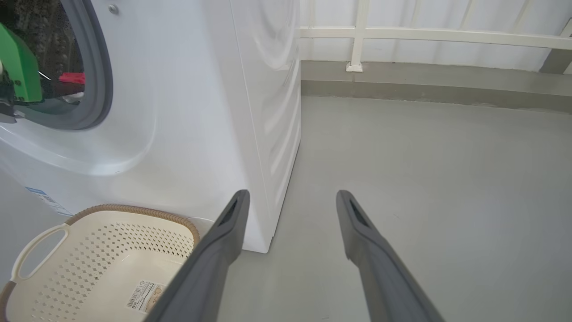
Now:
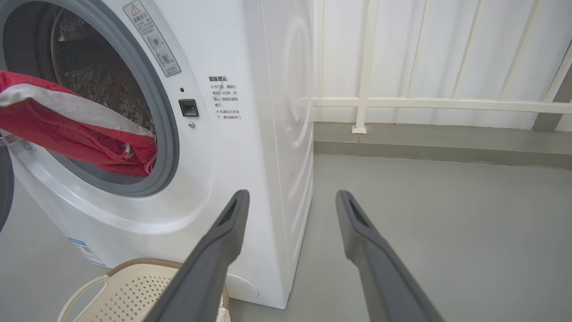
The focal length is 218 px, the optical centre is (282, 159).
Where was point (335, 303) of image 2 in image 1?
[320, 246]
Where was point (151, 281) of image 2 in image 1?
[120, 230]
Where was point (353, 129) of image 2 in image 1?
[347, 67]
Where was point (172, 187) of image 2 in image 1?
[113, 118]
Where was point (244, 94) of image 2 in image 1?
out of view
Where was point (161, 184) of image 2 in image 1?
[99, 114]
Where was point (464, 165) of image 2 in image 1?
[465, 107]
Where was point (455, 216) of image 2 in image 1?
[451, 158]
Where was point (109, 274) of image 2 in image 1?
[68, 223]
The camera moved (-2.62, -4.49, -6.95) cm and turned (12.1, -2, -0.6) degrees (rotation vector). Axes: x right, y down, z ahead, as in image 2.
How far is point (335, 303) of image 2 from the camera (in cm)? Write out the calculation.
In image 1: (320, 246)
Lens distortion: small
With the camera's turn undone = (320, 246) rotated by (-12.1, 2, 0.6) degrees = (332, 307)
Disparity in y = 307 − 303 = 4 px, too small to triangulate
Estimated depth ≈ 47.3 cm
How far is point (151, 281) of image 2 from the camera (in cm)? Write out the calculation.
In image 1: (120, 230)
Lens distortion: small
With the camera's turn undone = (120, 230) rotated by (-12.1, 2, 0.6) degrees = (116, 281)
Disparity in x = 116 − 151 = -35 px
Pixels from centre = 116 − 282 = -166 px
Depth = (focal length × move right − pixels from centre × move ahead) / disparity = (218 × (-2.62) − (-166) × (-6.95)) / (-35) = (-571.16 − 1153.7) / (-35) = -1724.86 / (-35) = 49.3 cm
